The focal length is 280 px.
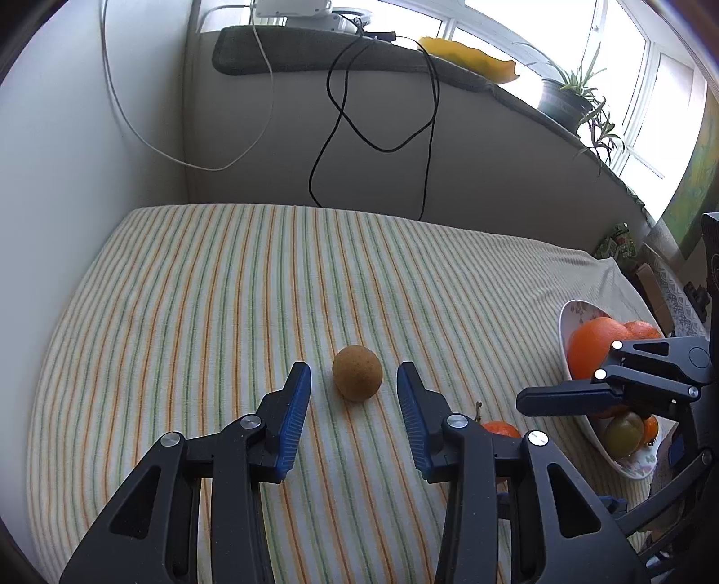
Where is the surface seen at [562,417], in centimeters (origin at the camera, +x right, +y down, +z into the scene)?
(14.9, 8.6, 14.1)

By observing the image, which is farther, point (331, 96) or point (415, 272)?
point (331, 96)

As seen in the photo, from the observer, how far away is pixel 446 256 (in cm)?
23.2

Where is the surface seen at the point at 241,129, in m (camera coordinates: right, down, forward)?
(-0.160, -0.241, 0.318)

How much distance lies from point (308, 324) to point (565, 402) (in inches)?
5.78

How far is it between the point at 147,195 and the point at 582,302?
0.473m

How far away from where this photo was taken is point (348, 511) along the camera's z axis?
3.64 inches

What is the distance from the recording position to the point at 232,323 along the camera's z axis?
0.144 m

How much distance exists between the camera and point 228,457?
0.189ft

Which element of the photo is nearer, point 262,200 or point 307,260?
point 307,260

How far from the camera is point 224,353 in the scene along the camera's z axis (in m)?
0.131

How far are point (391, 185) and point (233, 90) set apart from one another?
298 millimetres

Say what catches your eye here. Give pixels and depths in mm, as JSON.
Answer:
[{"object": "small round brown fruit", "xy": [357, 372], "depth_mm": 125}, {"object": "striped cloth-covered desk", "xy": [224, 292], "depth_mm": 157}]

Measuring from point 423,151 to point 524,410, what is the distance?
1.348ft

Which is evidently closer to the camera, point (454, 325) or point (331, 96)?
point (454, 325)

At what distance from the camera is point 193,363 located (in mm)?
122

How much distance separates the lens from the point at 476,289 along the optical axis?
211mm

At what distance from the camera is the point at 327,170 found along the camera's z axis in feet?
1.293
